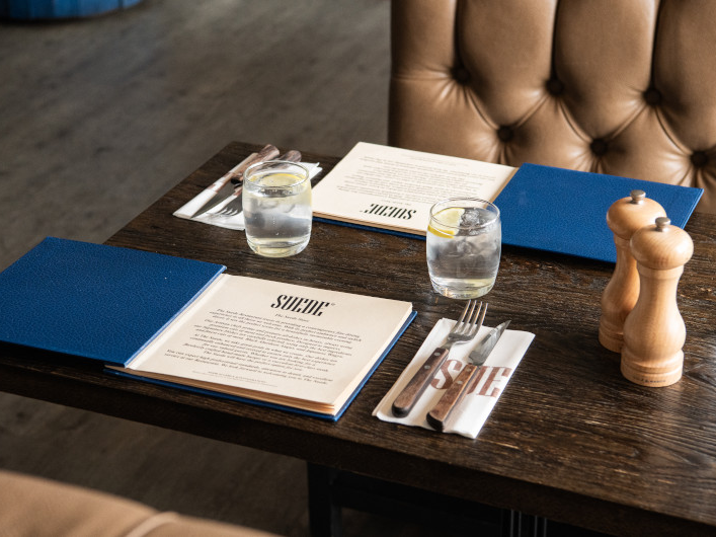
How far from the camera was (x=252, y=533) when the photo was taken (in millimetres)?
700

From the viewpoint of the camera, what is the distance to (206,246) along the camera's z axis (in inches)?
42.6

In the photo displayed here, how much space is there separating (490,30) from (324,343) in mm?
815

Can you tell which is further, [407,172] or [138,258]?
[407,172]

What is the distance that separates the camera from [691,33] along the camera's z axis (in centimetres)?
138

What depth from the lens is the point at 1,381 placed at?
0.87m

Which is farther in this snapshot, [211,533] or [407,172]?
[407,172]

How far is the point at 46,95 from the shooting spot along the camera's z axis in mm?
3585

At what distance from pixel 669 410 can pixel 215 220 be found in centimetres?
60

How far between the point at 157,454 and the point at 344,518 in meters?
0.40

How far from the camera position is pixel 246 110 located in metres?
3.45

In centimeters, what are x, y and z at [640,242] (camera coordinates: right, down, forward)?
(24, -2, 78)

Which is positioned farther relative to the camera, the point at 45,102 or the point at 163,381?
the point at 45,102

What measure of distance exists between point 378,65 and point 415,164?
107 inches

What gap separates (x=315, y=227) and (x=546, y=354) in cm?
37

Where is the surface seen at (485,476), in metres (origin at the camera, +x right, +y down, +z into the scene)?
(0.10, 0.16, 0.72)

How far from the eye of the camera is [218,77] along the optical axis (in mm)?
3773

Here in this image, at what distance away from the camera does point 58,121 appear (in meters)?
3.37

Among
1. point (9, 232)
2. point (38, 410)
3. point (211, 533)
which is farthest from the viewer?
point (9, 232)

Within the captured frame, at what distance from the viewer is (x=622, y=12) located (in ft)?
4.62

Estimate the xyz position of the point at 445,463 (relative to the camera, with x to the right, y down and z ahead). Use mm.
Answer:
(70, 156, 732)

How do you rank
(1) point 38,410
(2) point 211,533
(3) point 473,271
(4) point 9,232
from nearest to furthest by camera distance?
1. (2) point 211,533
2. (3) point 473,271
3. (1) point 38,410
4. (4) point 9,232

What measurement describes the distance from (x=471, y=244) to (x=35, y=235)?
6.39 feet
